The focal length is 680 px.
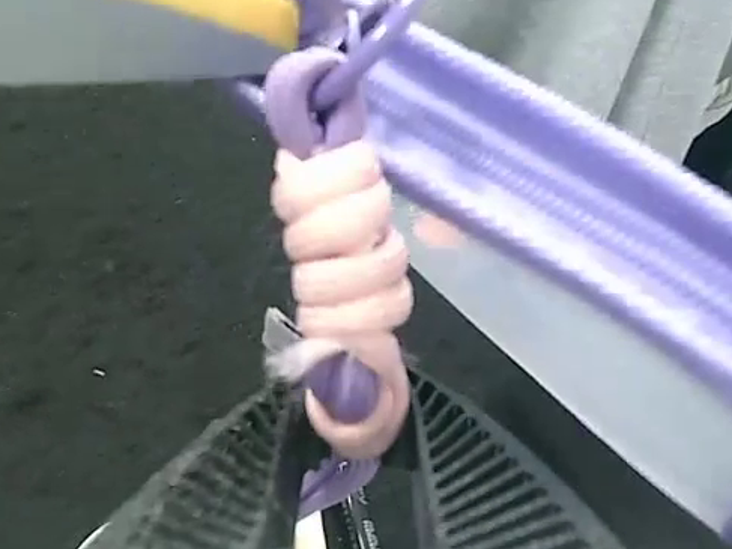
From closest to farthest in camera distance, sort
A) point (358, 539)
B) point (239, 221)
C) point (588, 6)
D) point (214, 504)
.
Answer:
point (214, 504), point (358, 539), point (239, 221), point (588, 6)

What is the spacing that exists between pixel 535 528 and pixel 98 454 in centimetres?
19.9

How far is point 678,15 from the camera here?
2.399 ft

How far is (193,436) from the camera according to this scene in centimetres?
25.9

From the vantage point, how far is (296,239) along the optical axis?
0.339 feet

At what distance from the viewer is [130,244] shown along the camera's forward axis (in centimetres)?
30.6

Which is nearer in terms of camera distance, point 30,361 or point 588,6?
point 30,361

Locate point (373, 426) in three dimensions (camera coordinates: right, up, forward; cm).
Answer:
(0.1, -2.4, 11.0)

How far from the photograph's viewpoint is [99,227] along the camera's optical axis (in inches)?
12.11

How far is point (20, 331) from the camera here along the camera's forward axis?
0.269 meters

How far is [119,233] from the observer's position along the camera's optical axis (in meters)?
0.308

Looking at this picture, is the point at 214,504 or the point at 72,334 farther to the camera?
the point at 72,334

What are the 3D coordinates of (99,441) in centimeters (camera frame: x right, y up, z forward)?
(-9.4, -5.9, 25.0)

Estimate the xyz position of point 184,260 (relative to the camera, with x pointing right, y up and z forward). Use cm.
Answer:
(-8.0, 0.6, 30.7)

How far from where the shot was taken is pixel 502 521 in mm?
89

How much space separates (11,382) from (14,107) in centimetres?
15.1

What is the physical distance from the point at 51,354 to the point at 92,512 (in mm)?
64

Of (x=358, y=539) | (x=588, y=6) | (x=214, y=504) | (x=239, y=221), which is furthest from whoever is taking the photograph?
(x=588, y=6)

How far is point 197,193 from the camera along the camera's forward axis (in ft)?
1.092

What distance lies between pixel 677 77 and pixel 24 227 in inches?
28.45

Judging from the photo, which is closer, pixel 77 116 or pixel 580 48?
pixel 77 116

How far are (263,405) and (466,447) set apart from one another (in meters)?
0.034
